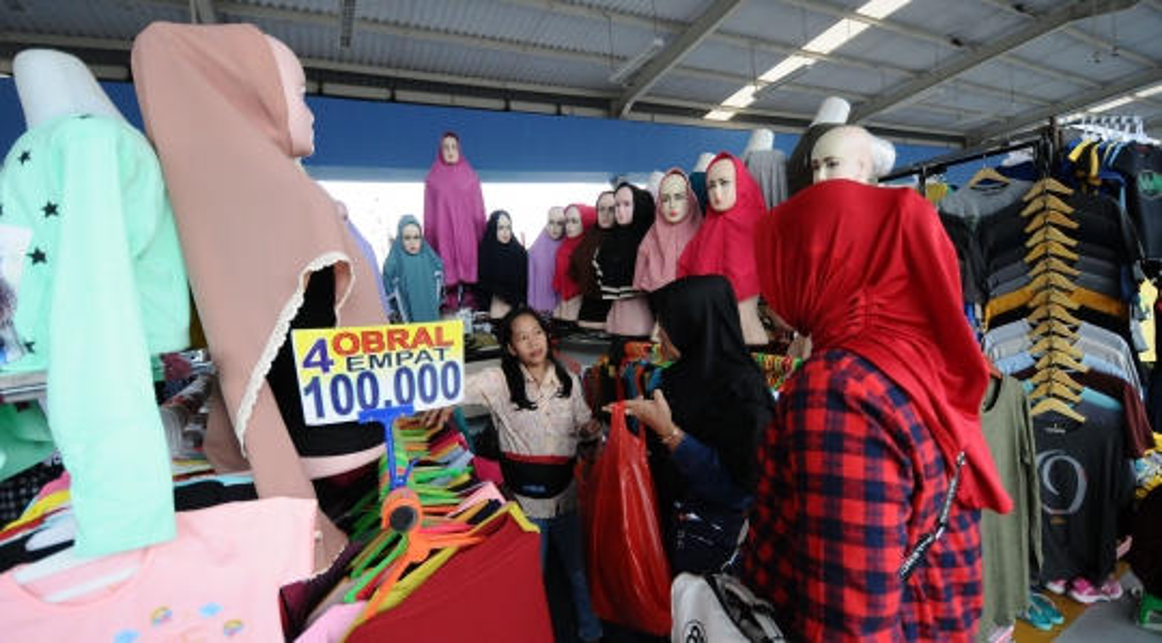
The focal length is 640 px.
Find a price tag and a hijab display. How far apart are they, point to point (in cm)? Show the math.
Price tag: pixel (379, 368), depth: about 109.2 cm
Hijab display: pixel (244, 254), depth: about 105.5 cm
Offset in the image plane: about 28.4 cm
Depth offset = 109.2 - 105.5 = 3.7 cm
Straight-line distance = sqrt(offset in the image plane^2 + depth offset^2) = sqrt(28.4^2 + 3.7^2) = 28.6 cm
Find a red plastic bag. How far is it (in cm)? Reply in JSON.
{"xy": [625, 534], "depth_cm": 166.0}
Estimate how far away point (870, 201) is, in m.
1.122
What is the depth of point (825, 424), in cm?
101.1
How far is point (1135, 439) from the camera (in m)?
2.078
